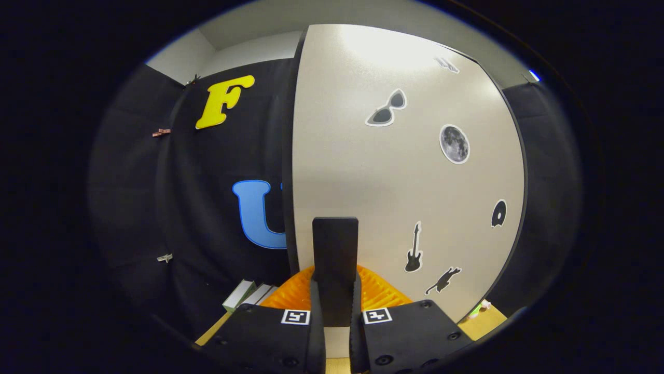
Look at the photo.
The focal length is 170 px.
(1) Report the depth value at pixel <353, 128>.
Solution: 13.3cm.
(2) How far do you reckon the cabinet door seen at <394, 171> is from the moon seen at <454, 144>?
Solution: 8.0cm.
(3) Estimate the real-world distance between the dark upright handle seen at <335, 254> and pixel <414, 101>.
Solution: 17.1cm.
(4) Which of the dark upright handle seen at <335, 254> or the guitar seen at <413, 249> is the shorter distance from the camera?
Solution: The dark upright handle.
(5) The moon seen at <454, 144> is how far from the camera?
Solution: 13.7cm.
(6) Give the depth of the cabinet door seen at <394, 171> relative to the camera.
Solution: 13.7cm.
(7) the depth at pixel <340, 285>?
Solution: 10.2cm.
